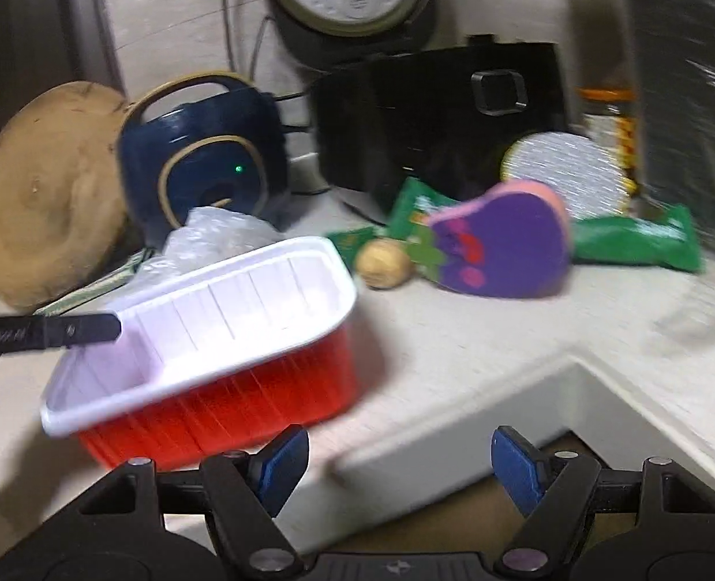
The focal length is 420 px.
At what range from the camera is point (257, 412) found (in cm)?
17.2

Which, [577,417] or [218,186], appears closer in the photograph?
[577,417]

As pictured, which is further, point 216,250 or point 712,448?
point 216,250

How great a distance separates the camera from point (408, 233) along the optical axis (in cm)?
34.8

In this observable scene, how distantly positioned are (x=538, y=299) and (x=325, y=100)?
30.1 cm

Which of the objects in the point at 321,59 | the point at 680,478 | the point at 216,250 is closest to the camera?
the point at 680,478

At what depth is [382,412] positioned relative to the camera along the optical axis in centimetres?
20.6

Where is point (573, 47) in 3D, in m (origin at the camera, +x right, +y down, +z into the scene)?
(0.260, -0.317, 0.431)

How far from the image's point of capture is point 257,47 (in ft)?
1.950

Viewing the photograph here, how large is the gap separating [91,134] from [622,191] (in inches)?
26.57

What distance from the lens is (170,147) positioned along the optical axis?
0.410 m

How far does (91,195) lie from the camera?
0.539 m

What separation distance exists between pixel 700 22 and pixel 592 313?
0.213m

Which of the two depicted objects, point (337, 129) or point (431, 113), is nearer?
point (431, 113)

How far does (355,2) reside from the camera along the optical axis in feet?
1.738

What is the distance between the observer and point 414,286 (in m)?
0.315

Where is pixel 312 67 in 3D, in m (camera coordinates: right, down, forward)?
(-0.069, -0.318, 0.552)

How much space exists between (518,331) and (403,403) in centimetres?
8.2

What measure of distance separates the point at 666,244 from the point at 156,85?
2.290 ft

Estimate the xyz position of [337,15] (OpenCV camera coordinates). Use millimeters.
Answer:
(-39, -399, 531)

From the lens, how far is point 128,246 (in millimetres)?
615

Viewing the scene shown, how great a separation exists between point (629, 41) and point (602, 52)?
0.233m

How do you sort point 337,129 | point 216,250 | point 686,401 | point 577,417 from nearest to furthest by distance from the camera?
point 686,401 → point 577,417 → point 216,250 → point 337,129
